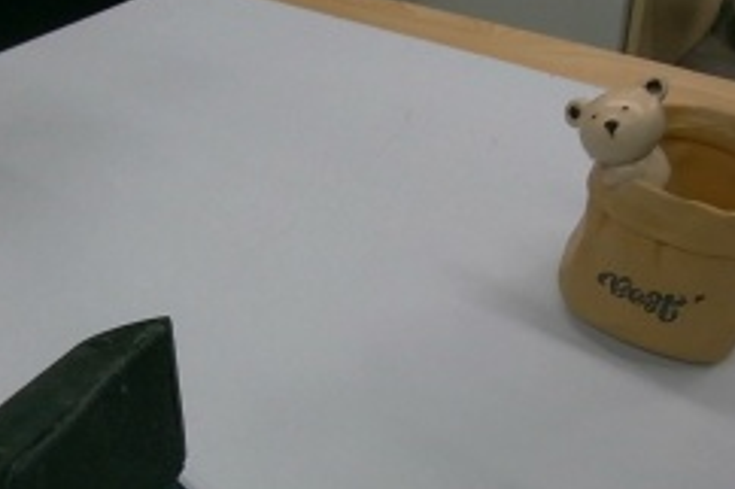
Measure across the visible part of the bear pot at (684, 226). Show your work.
Real span ≈ 9.6 cm
Opposite edges: (614, 338), (710, 108)
Span in pixels = √((710 − 614)² + (338 − 108)²) = 249 px
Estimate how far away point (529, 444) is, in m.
0.24
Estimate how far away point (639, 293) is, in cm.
24.2
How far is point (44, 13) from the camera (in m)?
1.08
